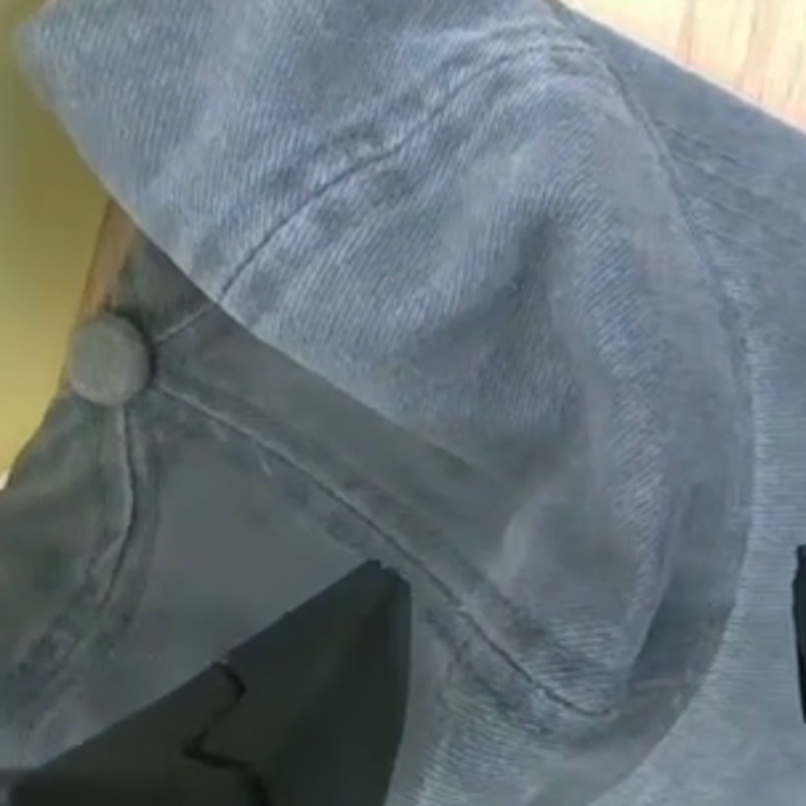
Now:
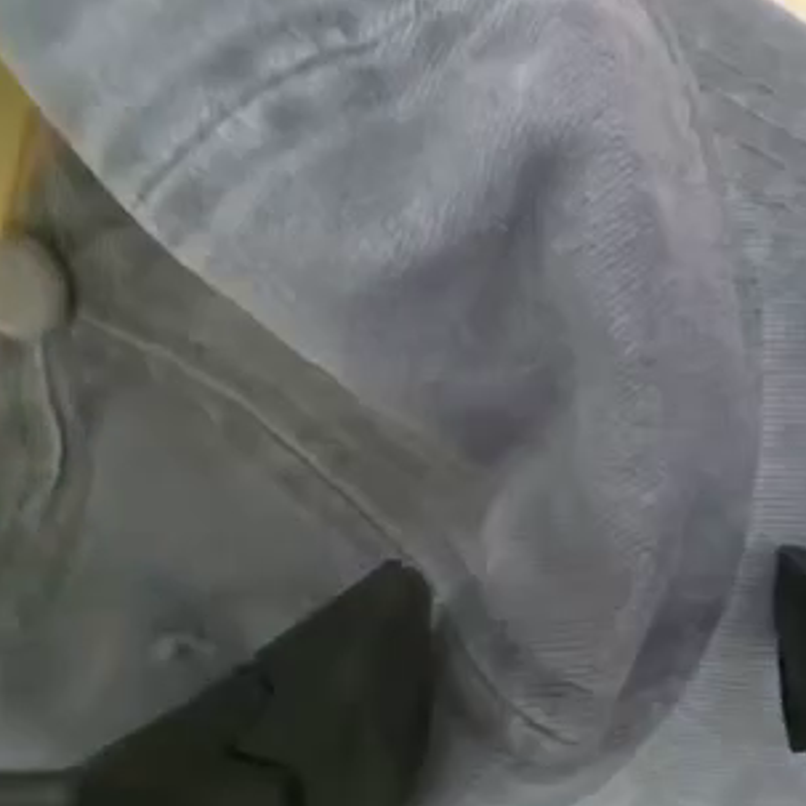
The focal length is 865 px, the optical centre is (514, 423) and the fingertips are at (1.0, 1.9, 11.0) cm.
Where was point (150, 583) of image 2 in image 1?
[209, 620]
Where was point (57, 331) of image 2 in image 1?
[137, 398]
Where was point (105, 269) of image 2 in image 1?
[181, 345]
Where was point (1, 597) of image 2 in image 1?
[80, 633]
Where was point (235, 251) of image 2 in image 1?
[298, 326]
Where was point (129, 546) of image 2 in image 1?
[191, 589]
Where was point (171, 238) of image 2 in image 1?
[249, 319]
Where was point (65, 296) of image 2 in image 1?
[146, 367]
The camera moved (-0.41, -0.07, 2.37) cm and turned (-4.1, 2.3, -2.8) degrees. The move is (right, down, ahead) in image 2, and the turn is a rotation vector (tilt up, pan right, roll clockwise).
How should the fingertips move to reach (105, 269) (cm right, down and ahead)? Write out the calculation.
Match in image 1: (181, 345)
Lens distortion: too large to triangulate
Depth: about 12.3 cm
Right of the camera = (x - centre x) * depth / focal length = (105 - 514) * 12.3 / 865 = -5.8 cm
Down from the camera = (y - centre y) * depth / focal length = (269 - 423) * 12.3 / 865 = -2.2 cm
Offset = (right, down, depth) - fingertips = (-5.8, -2.2, 12.3) - (1.0, 1.9, 11.0) = (-6.8, -4.1, 1.3) cm
Between the fingers? no
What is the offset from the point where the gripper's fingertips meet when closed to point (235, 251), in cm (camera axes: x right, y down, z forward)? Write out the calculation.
Match in image 1: (298, 326)
Lens distortion: too large to triangulate
Depth: about 9.2 cm
Right of the camera = (x - centre x) * depth / focal length = (235 - 514) * 9.2 / 865 = -3.0 cm
Down from the camera = (y - centre y) * depth / focal length = (251 - 423) * 9.2 / 865 = -1.8 cm
Offset = (right, down, depth) - fingertips = (-3.0, -1.8, 9.2) - (1.0, 1.9, 11.0) = (-4.0, -3.7, -1.8) cm
Between the fingers? no
